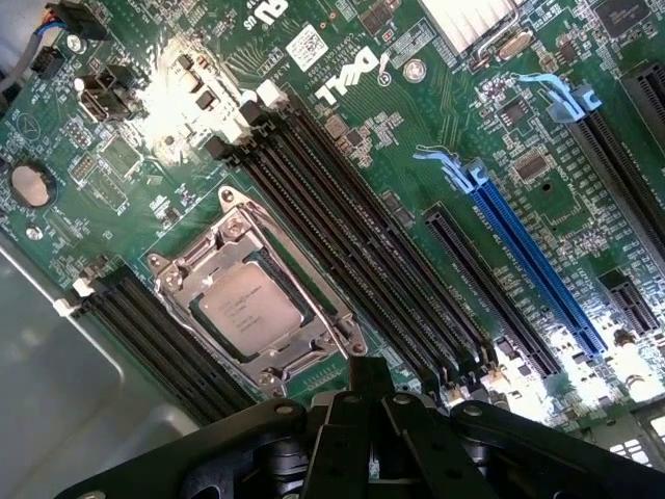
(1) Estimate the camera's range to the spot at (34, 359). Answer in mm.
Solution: 197
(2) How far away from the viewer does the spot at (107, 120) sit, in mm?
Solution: 167
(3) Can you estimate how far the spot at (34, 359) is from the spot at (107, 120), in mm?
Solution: 123
